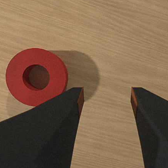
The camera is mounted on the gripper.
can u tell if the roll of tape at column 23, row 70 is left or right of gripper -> left
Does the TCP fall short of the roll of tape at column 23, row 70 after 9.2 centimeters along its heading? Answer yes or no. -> no
